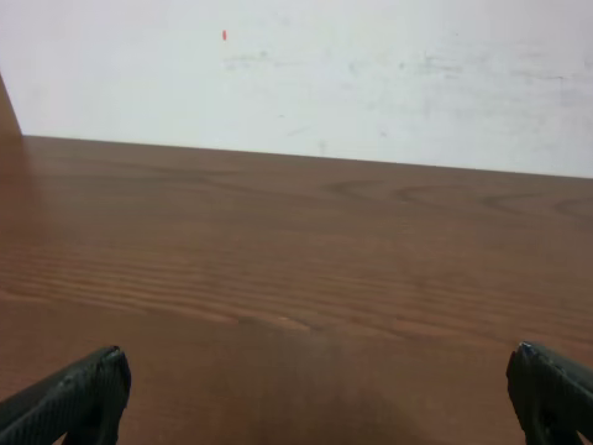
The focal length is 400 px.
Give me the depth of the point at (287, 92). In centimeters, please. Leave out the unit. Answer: 55.2
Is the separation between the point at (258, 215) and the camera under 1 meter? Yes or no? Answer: yes
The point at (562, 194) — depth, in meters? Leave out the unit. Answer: 0.516
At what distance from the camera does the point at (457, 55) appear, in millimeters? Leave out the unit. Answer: 492
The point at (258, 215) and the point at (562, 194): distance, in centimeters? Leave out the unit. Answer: 40.5
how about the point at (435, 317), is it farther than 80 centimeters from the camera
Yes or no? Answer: no
